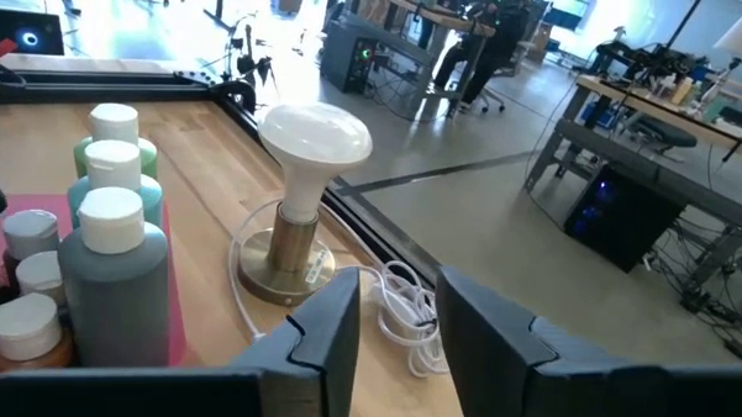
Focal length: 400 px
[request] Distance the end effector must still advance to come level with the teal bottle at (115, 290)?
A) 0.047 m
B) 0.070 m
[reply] B
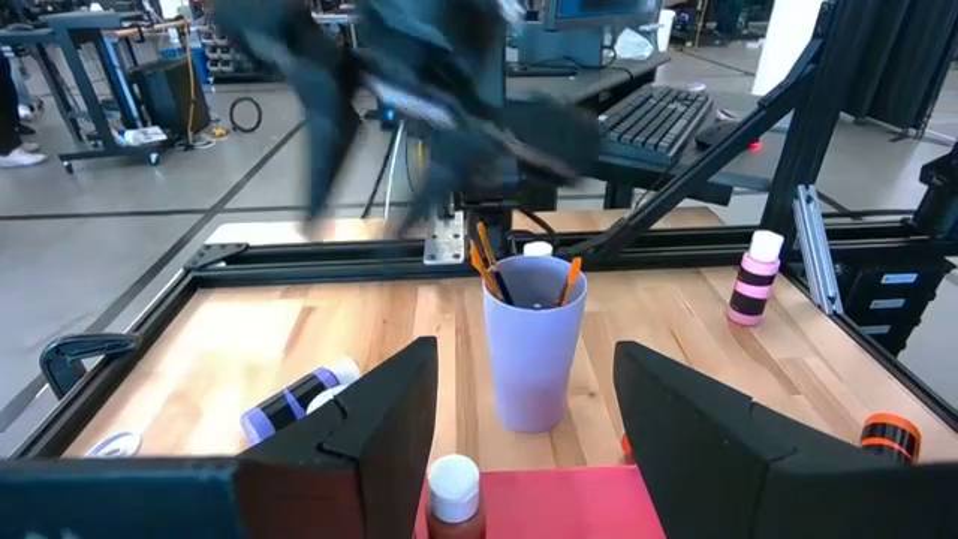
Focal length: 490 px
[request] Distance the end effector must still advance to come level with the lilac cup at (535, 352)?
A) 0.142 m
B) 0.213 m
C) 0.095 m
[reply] B
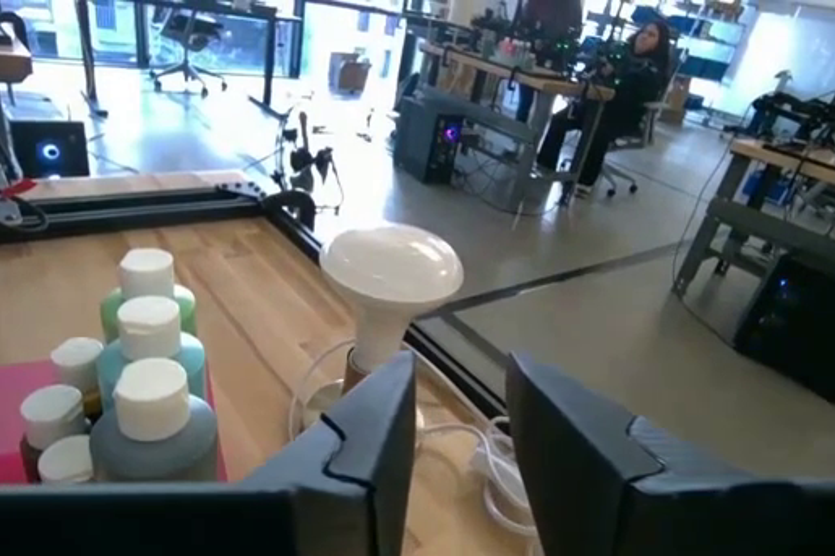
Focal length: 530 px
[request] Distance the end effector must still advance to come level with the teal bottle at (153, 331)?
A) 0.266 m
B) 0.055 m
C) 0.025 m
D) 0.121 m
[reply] D
